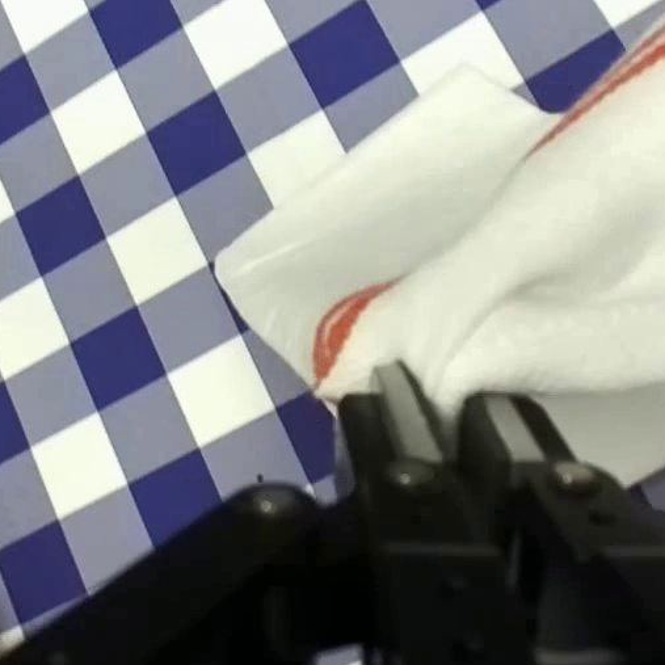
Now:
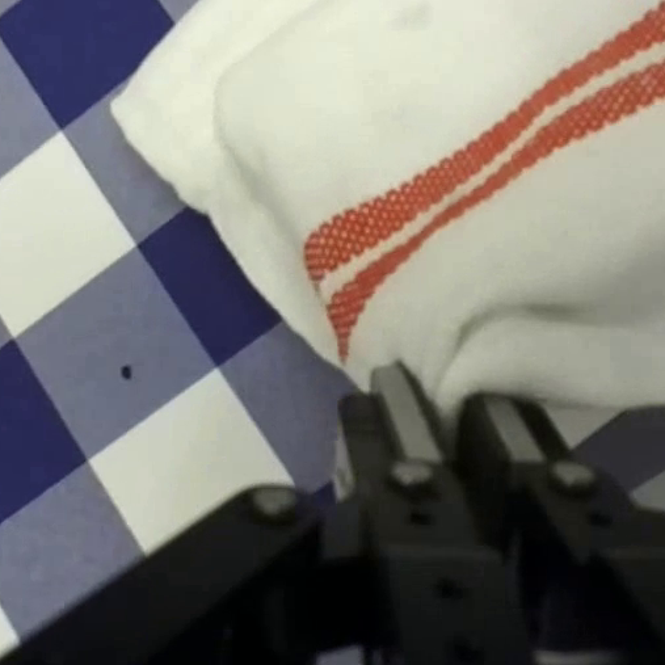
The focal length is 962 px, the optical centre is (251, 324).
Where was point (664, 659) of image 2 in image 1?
on the gripper
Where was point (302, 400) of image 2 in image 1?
hidden
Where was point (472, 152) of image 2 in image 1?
hidden
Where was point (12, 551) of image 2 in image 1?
hidden
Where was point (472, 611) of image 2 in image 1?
on the gripper
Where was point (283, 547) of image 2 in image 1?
on the gripper
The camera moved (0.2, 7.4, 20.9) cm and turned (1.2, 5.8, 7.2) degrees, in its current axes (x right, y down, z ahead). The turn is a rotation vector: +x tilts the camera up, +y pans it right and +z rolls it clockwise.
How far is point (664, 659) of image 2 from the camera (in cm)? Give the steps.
Same point in image 1: it moves with the camera, so can't triangulate
Depth by eye ≈ 9.2 cm
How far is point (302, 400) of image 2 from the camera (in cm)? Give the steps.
Same point in image 1: hidden, so can't triangulate
Depth by eye ≈ 25.7 cm
